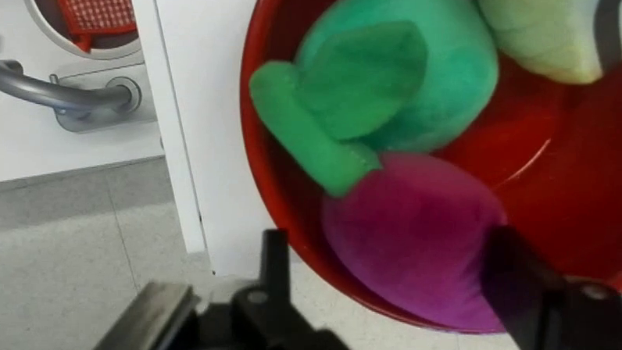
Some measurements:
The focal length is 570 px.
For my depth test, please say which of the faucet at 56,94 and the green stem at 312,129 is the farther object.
It's the faucet.
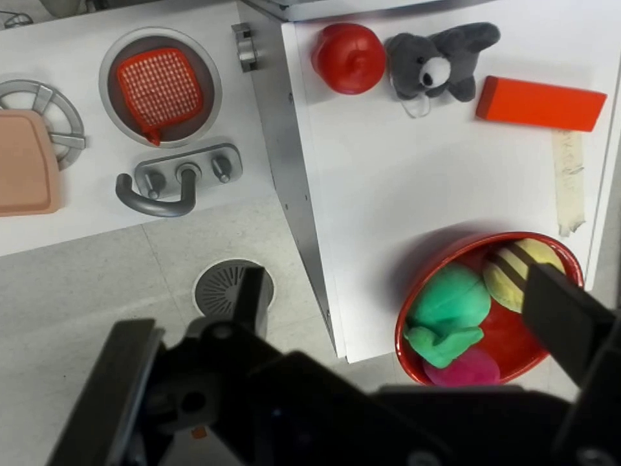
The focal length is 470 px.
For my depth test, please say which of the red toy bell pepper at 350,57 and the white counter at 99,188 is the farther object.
It's the white counter.
